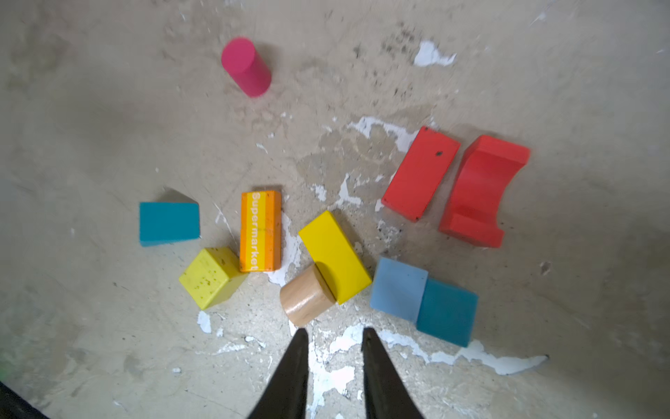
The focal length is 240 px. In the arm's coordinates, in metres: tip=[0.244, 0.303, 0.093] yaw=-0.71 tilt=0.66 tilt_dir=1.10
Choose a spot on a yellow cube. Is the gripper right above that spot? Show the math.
Yellow cube: pixel (209, 277)
Where the gripper would land: (352, 300)
Error right in the picture ≈ -0.099 m
Error up in the picture ≈ 0.018 m
Picture right, in the arm's axes = (cos(yaw), sin(yaw)) = (cos(-0.71), sin(-0.71)) = (0.758, -0.652)
Picture up, in the arm's axes = (-sin(yaw), cos(yaw)) = (0.652, 0.758)
Move = error right × picture right + error up × picture up = -0.099 × (0.758, -0.652) + 0.018 × (0.652, 0.758) = (-0.063, 0.078) m
Goal = tip + move = (0.244, 0.303) + (-0.063, 0.078) = (0.181, 0.381) m
Length of the move = √((-0.063)² + 0.078²) = 0.100 m
Lined up (within 0.02 m)? 0.100 ≥ 0.02, so no
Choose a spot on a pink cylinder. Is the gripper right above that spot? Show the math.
Pink cylinder: pixel (246, 66)
Where the gripper would land: (352, 300)
Error right in the picture ≈ -0.075 m
Error up in the picture ≈ 0.167 m
Picture right, in the arm's axes = (cos(yaw), sin(yaw)) = (cos(-0.71), sin(-0.71)) = (0.758, -0.652)
Picture up, in the arm's axes = (-sin(yaw), cos(yaw)) = (0.652, 0.758)
Move = error right × picture right + error up × picture up = -0.075 × (0.758, -0.652) + 0.167 × (0.652, 0.758) = (0.052, 0.175) m
Goal = tip + move = (0.244, 0.303) + (0.052, 0.175) = (0.296, 0.478) m
Length of the move = √(0.052² + 0.175²) = 0.183 m
Lined up (within 0.02 m)? 0.183 ≥ 0.02, so no
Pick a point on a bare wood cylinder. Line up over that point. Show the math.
Bare wood cylinder: pixel (306, 295)
Where the gripper would land: (352, 300)
Error right in the picture ≈ -0.027 m
Error up in the picture ≈ 0.007 m
Picture right, in the arm's axes = (cos(yaw), sin(yaw)) = (cos(-0.71), sin(-0.71)) = (0.758, -0.652)
Picture up, in the arm's axes = (-sin(yaw), cos(yaw)) = (0.652, 0.758)
Move = error right × picture right + error up × picture up = -0.027 × (0.758, -0.652) + 0.007 × (0.652, 0.758) = (-0.016, 0.023) m
Goal = tip + move = (0.244, 0.303) + (-0.016, 0.023) = (0.228, 0.326) m
Length of the move = √((-0.016)² + 0.023²) = 0.028 m
Lined up before the move (within 0.02 m)? 0.028 ≥ 0.02, so no
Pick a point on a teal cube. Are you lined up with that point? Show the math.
Teal cube: pixel (447, 311)
Where the gripper would land: (352, 300)
Error right in the picture ≈ 0.058 m
Error up in the picture ≈ 0.001 m
Picture right, in the arm's axes = (cos(yaw), sin(yaw)) = (cos(-0.71), sin(-0.71)) = (0.758, -0.652)
Picture up, in the arm's axes = (-sin(yaw), cos(yaw)) = (0.652, 0.758)
Move = error right × picture right + error up × picture up = 0.058 × (0.758, -0.652) + 0.001 × (0.652, 0.758) = (0.045, -0.037) m
Goal = tip + move = (0.244, 0.303) + (0.045, -0.037) = (0.289, 0.266) m
Length of the move = √(0.045² + (-0.037)²) = 0.058 m
Lined up (within 0.02 m)? 0.058 ≥ 0.02, so no
